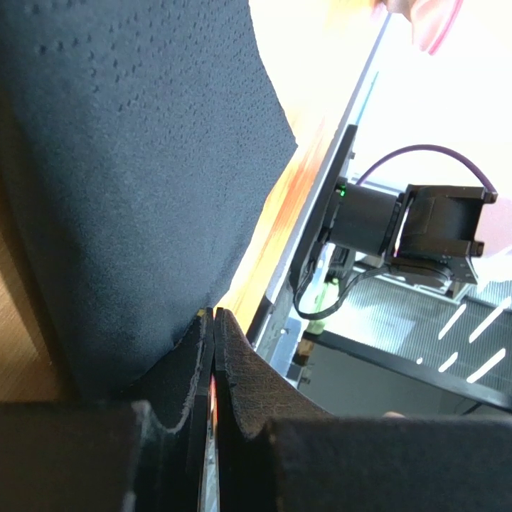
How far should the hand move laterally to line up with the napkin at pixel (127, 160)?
Left by 0.012 meters
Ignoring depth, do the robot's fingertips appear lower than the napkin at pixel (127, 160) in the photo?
Yes
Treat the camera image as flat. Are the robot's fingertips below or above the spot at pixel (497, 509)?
Above
